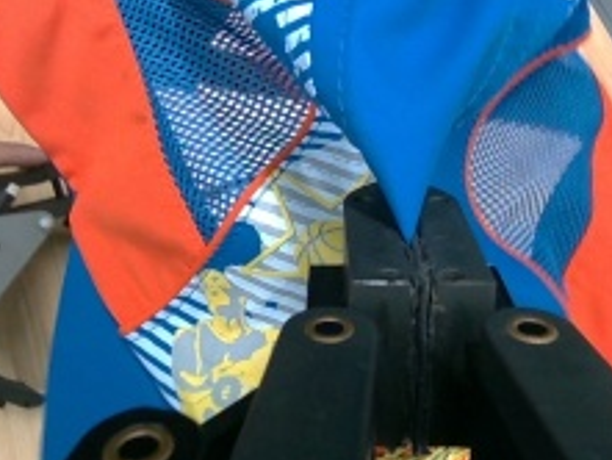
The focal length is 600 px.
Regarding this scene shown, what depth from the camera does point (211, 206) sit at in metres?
0.138

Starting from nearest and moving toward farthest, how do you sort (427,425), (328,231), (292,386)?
(292,386) < (427,425) < (328,231)

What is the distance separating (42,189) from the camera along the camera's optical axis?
38.5 cm

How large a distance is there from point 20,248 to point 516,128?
23.1cm

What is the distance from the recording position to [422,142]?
0.318 ft

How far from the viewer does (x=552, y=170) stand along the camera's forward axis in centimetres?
13.9

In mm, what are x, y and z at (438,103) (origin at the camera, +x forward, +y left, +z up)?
(102, -23, 22)

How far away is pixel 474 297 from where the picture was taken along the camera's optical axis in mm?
79

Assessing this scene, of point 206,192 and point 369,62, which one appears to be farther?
point 206,192

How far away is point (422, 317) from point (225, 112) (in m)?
0.076

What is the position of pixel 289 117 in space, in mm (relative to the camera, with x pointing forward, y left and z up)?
(133, 3, 25)

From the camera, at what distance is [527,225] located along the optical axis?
0.136 metres

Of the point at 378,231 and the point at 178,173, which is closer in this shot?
the point at 378,231

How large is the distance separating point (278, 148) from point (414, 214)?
49 mm

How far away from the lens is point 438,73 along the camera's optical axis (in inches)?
4.08

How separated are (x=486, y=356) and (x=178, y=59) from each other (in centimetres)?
10.1

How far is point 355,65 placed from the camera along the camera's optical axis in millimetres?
99
